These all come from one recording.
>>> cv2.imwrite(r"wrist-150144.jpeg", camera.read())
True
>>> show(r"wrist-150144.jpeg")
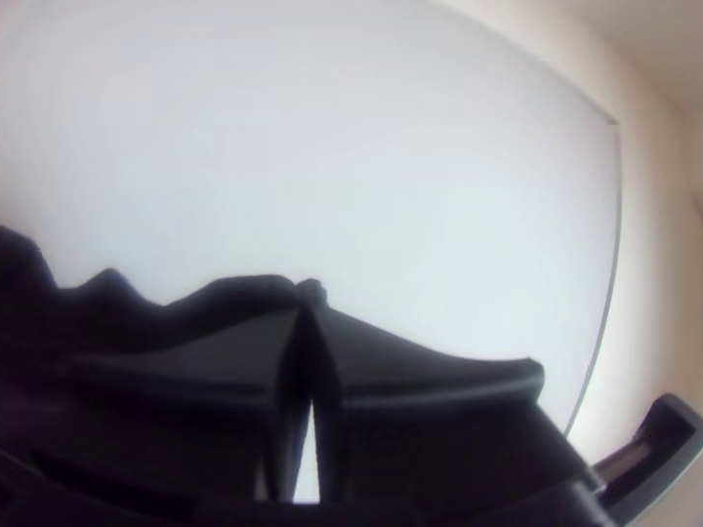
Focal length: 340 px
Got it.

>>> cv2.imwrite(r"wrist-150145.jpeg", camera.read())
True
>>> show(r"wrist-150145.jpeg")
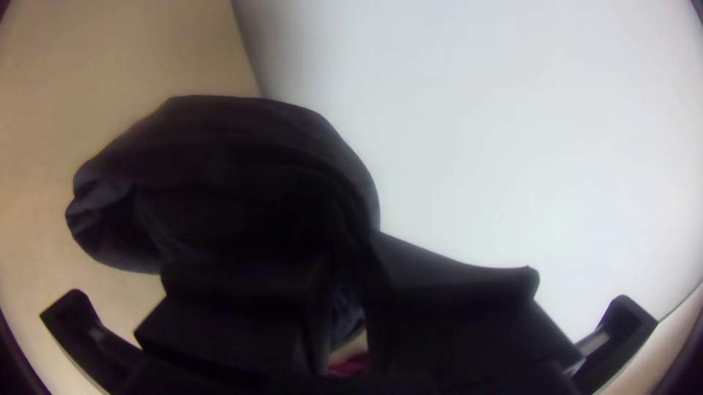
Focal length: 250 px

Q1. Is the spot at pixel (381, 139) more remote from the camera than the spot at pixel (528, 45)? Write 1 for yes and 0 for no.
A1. 1

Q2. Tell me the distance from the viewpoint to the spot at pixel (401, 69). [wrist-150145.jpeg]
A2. 40.7cm

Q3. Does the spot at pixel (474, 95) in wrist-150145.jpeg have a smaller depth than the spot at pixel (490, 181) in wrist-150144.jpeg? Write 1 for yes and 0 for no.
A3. 1

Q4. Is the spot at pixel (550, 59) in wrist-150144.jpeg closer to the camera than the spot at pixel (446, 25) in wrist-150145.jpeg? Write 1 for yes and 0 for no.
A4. 0

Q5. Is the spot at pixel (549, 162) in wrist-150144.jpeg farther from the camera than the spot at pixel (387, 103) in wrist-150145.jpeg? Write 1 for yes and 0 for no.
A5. 1

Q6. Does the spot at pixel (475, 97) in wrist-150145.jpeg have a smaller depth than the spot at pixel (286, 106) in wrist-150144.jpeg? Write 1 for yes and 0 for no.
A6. 1

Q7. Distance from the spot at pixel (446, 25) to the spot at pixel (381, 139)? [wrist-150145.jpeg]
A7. 23.9cm

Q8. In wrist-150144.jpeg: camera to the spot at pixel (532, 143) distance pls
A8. 62.3cm

